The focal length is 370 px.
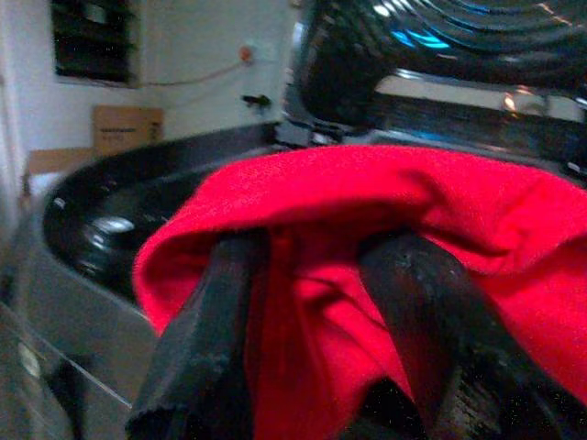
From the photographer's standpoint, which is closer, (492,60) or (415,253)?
(415,253)

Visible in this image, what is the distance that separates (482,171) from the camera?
0.081m

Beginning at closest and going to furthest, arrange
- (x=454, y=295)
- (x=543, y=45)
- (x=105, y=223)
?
1. (x=454, y=295)
2. (x=105, y=223)
3. (x=543, y=45)

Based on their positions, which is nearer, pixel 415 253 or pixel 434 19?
pixel 415 253

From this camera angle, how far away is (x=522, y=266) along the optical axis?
0.082m

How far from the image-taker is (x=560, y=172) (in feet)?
1.350

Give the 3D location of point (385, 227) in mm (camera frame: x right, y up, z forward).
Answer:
(21, -3, 86)

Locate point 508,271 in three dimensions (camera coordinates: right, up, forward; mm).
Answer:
(49, -13, 84)

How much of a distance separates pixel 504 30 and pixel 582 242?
1.473ft

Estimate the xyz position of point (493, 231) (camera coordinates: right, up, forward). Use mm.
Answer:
(45, -4, 82)

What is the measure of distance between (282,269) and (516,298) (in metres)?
0.058

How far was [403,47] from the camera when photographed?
0.451m

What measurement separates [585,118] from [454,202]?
44.4cm

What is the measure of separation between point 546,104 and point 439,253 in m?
0.453

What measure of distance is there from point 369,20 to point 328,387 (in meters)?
0.458

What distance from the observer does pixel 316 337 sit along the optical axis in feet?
0.341

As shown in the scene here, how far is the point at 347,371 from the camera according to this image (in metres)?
0.099

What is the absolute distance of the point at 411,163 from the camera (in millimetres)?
77

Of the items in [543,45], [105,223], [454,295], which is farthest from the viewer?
[543,45]

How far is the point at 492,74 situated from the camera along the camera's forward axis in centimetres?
43.7

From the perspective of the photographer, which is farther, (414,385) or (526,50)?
(526,50)

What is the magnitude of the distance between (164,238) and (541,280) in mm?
87

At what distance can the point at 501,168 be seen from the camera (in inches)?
3.31
